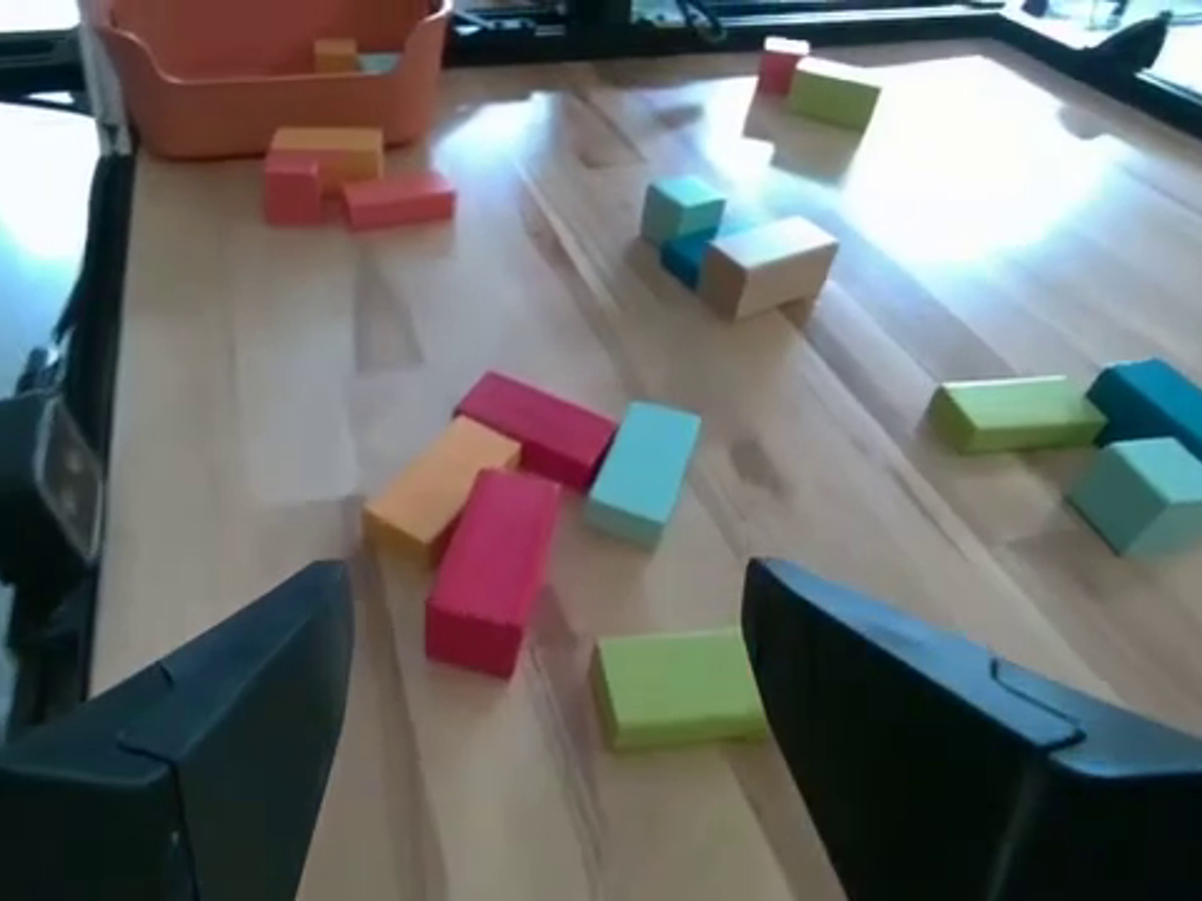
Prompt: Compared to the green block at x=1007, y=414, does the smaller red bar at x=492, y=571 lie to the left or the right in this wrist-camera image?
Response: left

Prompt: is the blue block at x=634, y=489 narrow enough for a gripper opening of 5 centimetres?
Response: yes

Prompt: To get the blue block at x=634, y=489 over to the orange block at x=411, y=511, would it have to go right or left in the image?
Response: left

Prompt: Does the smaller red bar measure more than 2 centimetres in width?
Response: yes

